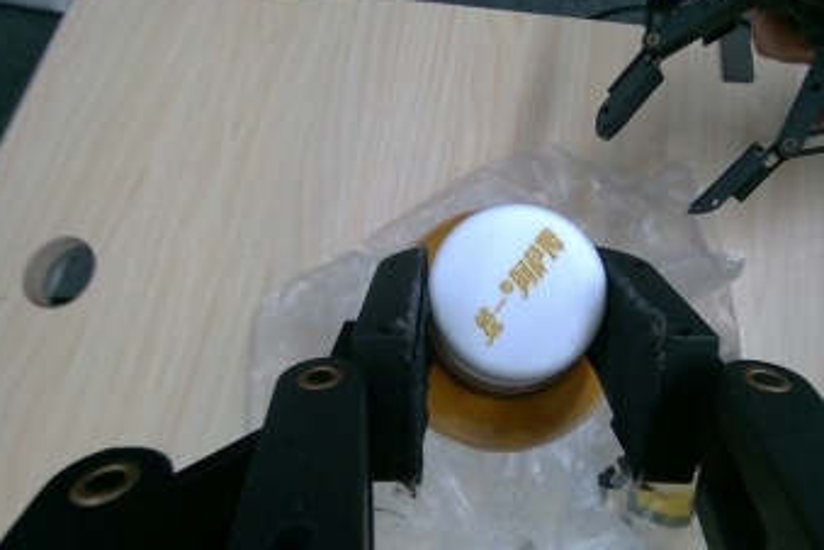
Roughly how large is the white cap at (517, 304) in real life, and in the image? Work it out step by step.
Physical size ~ 3.2 cm
Opposite edges: (517, 205), (517, 390)
Apparent size = 390 - 205 = 185 px
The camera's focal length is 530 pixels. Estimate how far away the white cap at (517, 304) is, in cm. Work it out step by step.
Distance = focal length * physical size / apparent size = 530 * 3.2 / 185 = 9.2 cm
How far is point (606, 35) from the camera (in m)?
0.384
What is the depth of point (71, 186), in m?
0.369
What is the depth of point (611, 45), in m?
0.381
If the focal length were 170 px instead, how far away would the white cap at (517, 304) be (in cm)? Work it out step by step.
Distance = focal length * physical size / apparent size = 170 * 3.2 / 185 = 2.9 cm
